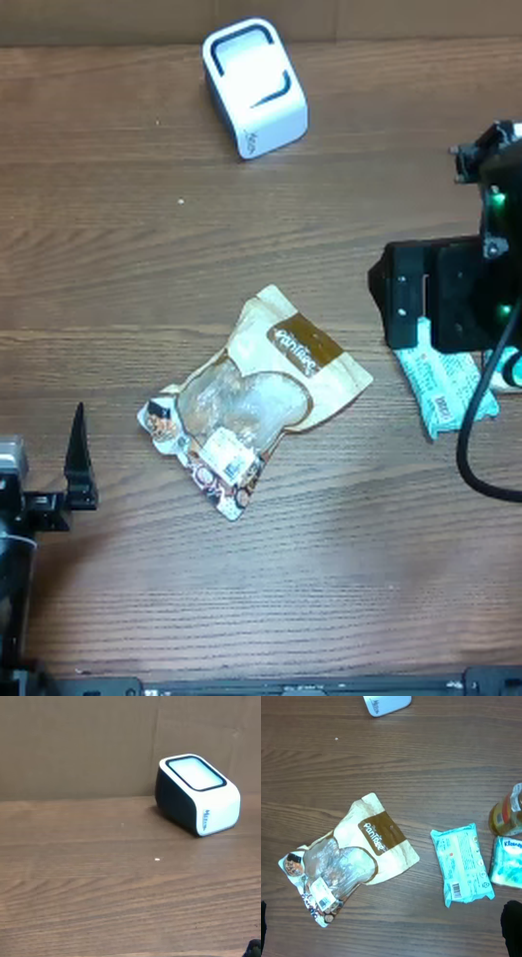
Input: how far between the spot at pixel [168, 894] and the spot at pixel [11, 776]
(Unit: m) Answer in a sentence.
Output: Going straight from the spot at pixel [168, 894] to the spot at pixel [11, 776] covers 0.373 m.
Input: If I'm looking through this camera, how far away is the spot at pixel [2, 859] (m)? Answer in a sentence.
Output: The camera sees the spot at pixel [2, 859] at a depth of 0.420 m.
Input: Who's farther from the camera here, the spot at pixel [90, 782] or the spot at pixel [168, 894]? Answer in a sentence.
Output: For the spot at pixel [90, 782] versus the spot at pixel [168, 894], the deeper object is the spot at pixel [90, 782].
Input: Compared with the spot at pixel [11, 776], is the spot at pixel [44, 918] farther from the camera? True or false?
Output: False
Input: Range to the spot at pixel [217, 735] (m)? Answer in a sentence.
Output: The camera is separated from the spot at pixel [217, 735] by 0.615 m.
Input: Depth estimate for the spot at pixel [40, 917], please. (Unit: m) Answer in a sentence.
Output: The z-distance from the camera to the spot at pixel [40, 917] is 0.330 m.
